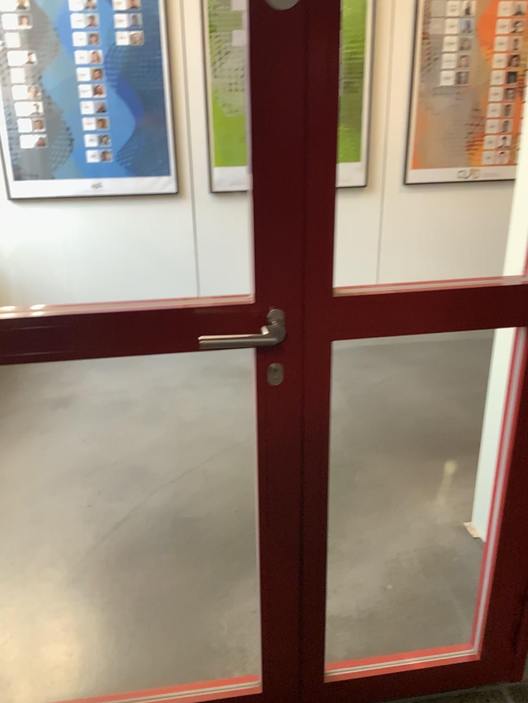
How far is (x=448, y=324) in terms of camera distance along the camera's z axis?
1.30 meters

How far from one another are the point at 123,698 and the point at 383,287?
1.18 m

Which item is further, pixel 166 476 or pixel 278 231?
pixel 166 476

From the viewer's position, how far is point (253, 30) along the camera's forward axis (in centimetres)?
105

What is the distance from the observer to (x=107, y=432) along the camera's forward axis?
2.99m

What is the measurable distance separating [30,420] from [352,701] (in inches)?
79.9

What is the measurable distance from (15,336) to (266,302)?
0.45m

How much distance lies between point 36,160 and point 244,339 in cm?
285

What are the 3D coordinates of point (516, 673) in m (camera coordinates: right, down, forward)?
(0.66, 0.84, 1.71)

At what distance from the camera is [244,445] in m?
2.89

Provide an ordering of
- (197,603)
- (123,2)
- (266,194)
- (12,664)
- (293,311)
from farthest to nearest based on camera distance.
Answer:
(123,2) > (197,603) > (12,664) > (293,311) > (266,194)

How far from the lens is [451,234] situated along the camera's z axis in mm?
4087

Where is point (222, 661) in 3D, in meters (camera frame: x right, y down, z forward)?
(-0.11, 0.85, 1.82)

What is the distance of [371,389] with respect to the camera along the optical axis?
3.34m

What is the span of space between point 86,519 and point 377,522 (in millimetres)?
1052

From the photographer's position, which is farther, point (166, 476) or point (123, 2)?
point (123, 2)

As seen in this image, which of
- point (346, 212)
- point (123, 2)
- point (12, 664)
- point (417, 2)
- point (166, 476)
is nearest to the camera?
point (12, 664)

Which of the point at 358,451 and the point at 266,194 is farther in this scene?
the point at 358,451

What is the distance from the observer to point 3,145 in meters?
3.51

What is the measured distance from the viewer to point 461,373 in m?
3.51

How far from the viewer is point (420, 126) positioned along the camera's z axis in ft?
12.5

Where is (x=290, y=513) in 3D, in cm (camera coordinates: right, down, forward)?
(6, 35, 143)

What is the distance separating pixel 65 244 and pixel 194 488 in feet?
6.15
